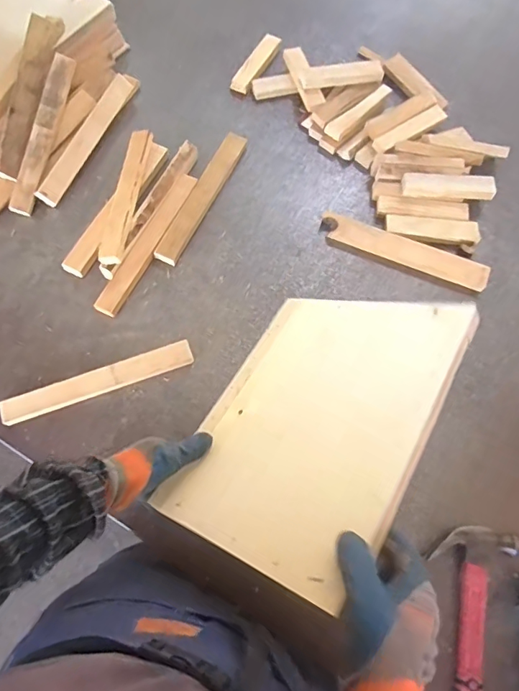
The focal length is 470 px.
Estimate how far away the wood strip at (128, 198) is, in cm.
78.8
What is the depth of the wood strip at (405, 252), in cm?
78.6
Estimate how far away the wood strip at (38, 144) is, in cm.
81.1
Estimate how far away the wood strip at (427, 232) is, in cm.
80.0
